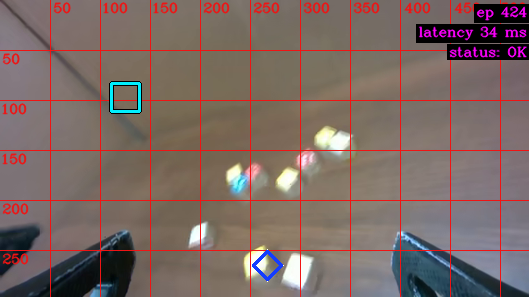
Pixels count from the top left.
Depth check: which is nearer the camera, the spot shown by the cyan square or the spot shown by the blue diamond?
The spot shown by the blue diamond.
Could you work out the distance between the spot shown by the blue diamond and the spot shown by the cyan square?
80.9 cm.
